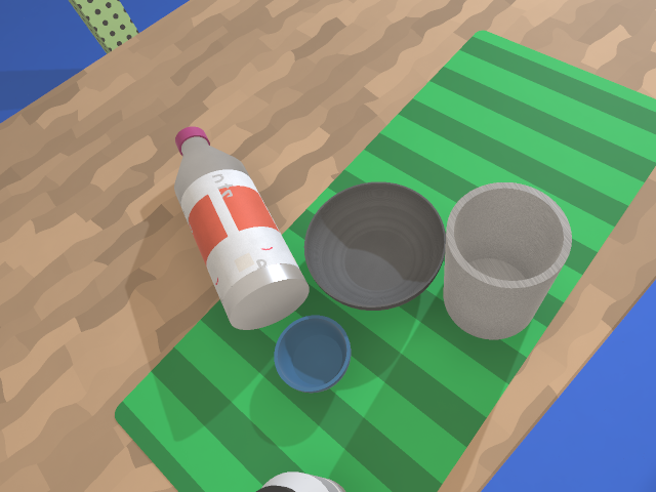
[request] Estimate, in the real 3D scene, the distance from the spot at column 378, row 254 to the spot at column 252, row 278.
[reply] 0.118 m
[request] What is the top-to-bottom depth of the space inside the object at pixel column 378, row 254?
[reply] 0.035 m
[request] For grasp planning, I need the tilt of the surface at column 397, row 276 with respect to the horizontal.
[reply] 1 deg
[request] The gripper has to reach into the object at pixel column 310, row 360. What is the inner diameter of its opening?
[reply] 0.054 m
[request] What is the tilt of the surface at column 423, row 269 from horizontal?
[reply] 38 deg
